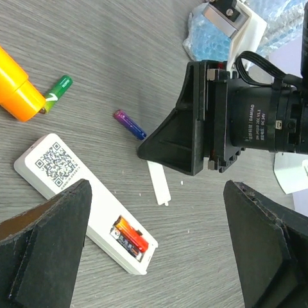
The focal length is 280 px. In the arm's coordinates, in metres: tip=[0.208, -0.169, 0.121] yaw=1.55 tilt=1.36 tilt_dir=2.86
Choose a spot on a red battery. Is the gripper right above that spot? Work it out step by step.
Red battery: at (130, 234)
Going straight down, the gripper lands at: (50, 211)
Offset right in the image ≈ 0.069 m
Offset up in the image ≈ -0.015 m
Image right, in the arm's axes = (cos(yaw), sin(yaw)) = (cos(1.55), sin(1.55)) = (0.021, 1.000)
Image up, in the arm's axes = (-sin(yaw), cos(yaw)) = (-1.000, 0.021)
Move = offset right × image right + offset up × image up = 0.069 × (0.021, 1.000) + (-0.015) × (-1.000, 0.021) = (0.016, 0.069) m
Goal = tip + move = (0.208, -0.169) + (0.016, 0.069) = (0.224, -0.100) m
Length of the move = √(0.016² + 0.069²) = 0.071 m
Lined up (within 0.02 m)? 0.071 ≥ 0.02, so no
